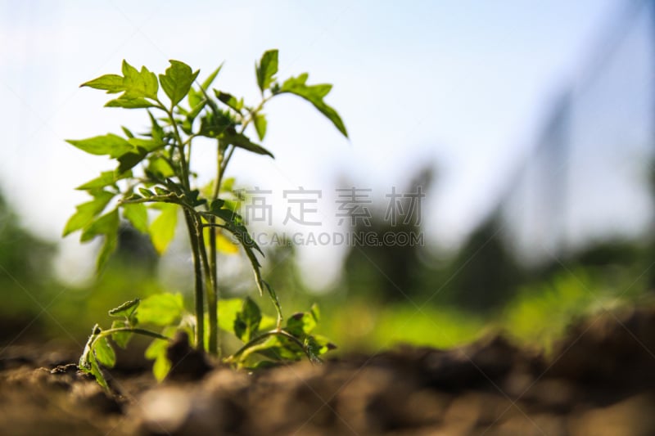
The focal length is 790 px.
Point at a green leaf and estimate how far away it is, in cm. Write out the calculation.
Pixel: (245, 243)
Endpoints: (217, 201), (280, 312)
Apparent size = √((280 - 217)² + (312 - 201)²) = 128 px
Physical size ≈ 7.3 cm
Distance = focal length × physical size / apparent size = 790 × 7.3 / 128 = 45.1 cm
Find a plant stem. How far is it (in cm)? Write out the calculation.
Pixel: (197, 281)
Endpoints: (187, 211), (201, 350)
Apparent size = √((201 - 187)² + (350 - 211)²) = 140 px
Physical size ≈ 8.7 cm
Distance = focal length × physical size / apparent size = 790 × 8.7 / 140 = 49.1 cm
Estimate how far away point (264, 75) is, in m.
0.52
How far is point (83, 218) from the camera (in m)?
0.54
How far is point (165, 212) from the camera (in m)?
0.58
